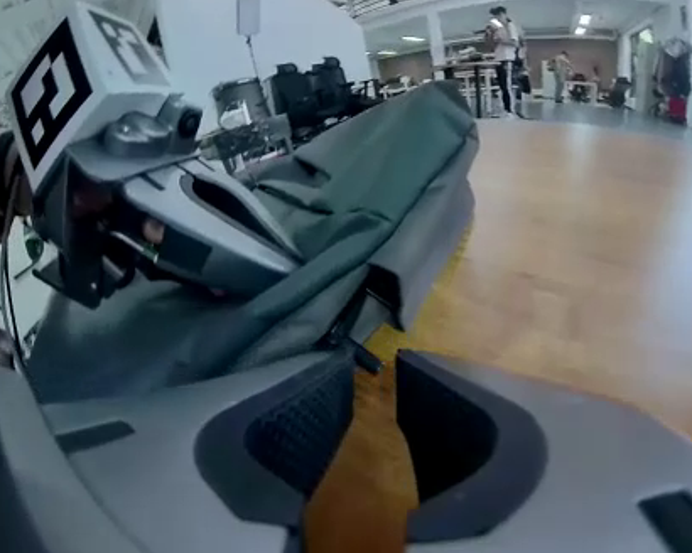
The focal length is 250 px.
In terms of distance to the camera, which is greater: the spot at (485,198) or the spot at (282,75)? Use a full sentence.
Comparing the spot at (282,75) and the spot at (485,198), the more distant object is the spot at (282,75).
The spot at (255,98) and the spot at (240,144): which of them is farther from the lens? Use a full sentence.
Of the spot at (255,98) and the spot at (240,144), the one sitting further away is the spot at (255,98).
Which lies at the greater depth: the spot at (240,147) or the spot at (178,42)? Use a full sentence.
In this photo, of the spot at (240,147) and the spot at (178,42), the more distant one is the spot at (178,42).
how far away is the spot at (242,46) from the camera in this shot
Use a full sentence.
The z-distance from the camera to the spot at (242,46) is 2.23 metres.
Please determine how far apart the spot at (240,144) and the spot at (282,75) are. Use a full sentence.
From the spot at (240,144) to the spot at (282,75) it is 2.12 metres.
